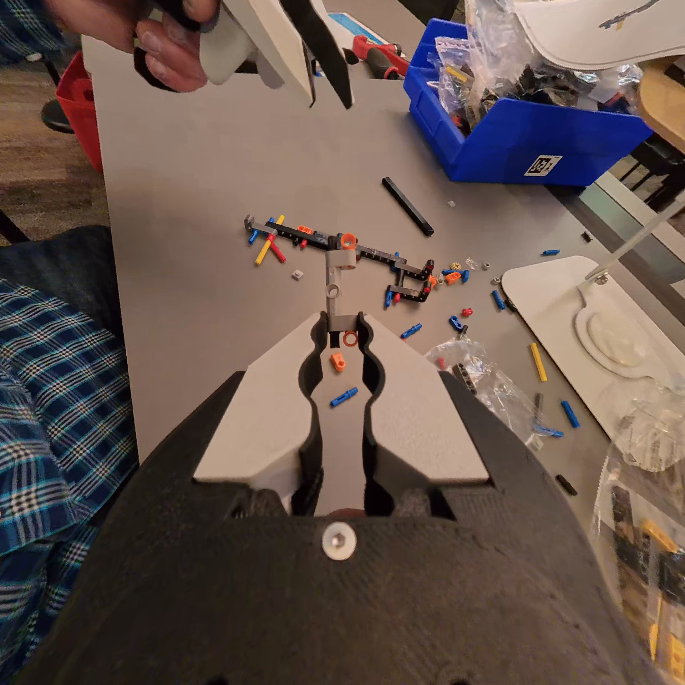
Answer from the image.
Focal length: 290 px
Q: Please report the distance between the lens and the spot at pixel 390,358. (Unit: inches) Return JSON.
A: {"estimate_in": 3.9}
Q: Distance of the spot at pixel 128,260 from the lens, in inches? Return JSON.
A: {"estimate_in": 9.9}
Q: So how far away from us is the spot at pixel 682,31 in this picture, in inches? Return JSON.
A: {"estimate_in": 7.9}
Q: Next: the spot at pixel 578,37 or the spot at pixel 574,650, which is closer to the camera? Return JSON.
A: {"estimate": "spot at pixel 574,650"}
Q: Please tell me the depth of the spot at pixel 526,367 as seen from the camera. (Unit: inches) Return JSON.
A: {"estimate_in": 10.9}
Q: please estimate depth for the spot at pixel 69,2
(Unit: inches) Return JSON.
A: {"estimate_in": 7.2}
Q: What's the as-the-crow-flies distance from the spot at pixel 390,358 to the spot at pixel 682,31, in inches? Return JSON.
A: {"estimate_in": 12.9}
